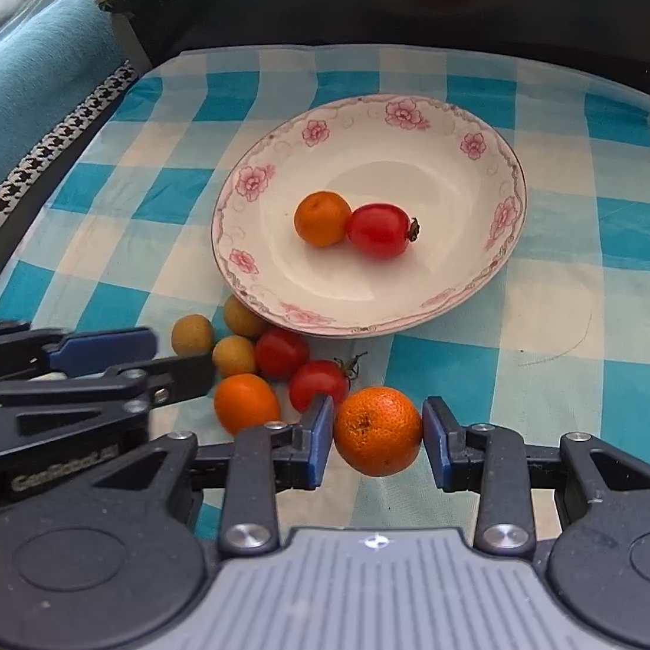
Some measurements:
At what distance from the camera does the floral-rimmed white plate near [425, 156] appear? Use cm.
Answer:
28.0cm.
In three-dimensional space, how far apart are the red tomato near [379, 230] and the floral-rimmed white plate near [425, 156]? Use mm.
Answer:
83mm.
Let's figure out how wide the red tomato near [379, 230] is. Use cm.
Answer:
3.6cm.
